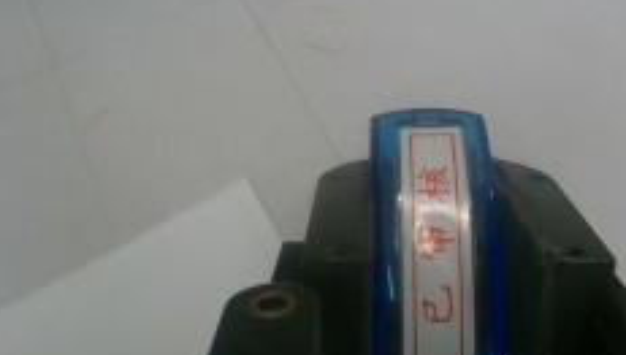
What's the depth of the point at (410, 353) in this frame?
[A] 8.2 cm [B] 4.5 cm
[A] 8.2 cm
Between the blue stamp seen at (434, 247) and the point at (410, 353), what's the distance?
1.5 cm.
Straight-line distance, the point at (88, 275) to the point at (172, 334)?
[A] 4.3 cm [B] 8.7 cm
[A] 4.3 cm
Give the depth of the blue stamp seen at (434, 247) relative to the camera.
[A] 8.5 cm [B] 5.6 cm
[A] 8.5 cm
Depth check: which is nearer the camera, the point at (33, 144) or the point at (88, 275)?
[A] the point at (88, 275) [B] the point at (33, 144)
[A] the point at (88, 275)
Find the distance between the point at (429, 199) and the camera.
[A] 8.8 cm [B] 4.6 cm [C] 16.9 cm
[A] 8.8 cm
